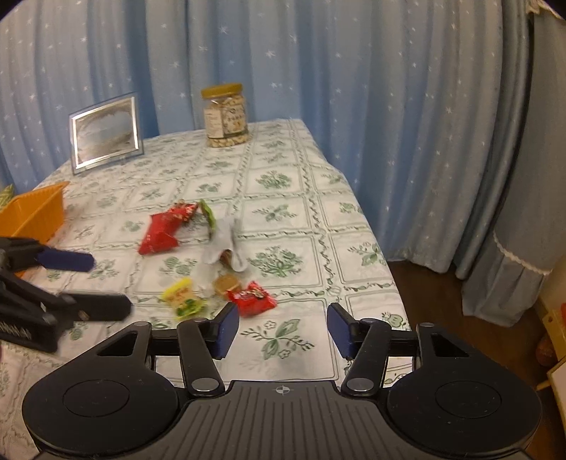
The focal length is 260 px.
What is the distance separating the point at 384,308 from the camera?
20.4cm

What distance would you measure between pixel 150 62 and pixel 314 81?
0.527 metres

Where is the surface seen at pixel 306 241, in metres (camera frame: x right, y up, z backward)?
(0.026, 0.004, -0.282)

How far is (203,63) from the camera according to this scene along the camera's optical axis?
2.100 feet

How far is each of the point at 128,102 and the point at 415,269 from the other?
1411mm

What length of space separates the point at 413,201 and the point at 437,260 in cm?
37.0

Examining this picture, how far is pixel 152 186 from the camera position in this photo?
0.418 metres

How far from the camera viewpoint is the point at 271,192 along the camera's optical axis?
1.204ft

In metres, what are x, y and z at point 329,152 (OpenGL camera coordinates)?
(0.171, 0.333, -0.903)

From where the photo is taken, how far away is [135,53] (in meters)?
0.615

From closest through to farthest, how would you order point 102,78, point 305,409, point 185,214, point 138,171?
point 305,409, point 185,214, point 138,171, point 102,78

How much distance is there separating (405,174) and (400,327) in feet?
2.939

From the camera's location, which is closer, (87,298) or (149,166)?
(87,298)

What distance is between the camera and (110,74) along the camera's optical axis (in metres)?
0.615

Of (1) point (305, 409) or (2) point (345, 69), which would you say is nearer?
(1) point (305, 409)

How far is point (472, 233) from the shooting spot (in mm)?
1029

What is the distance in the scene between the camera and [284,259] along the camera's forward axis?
0.853 ft

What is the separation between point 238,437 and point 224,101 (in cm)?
58.2

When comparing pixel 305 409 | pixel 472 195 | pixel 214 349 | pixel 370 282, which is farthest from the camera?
pixel 472 195

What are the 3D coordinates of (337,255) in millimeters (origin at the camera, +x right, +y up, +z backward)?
(55, -10, -260)

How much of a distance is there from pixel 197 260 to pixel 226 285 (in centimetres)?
6.3

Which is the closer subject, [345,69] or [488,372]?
[488,372]

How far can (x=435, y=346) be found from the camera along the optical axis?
7.4 centimetres
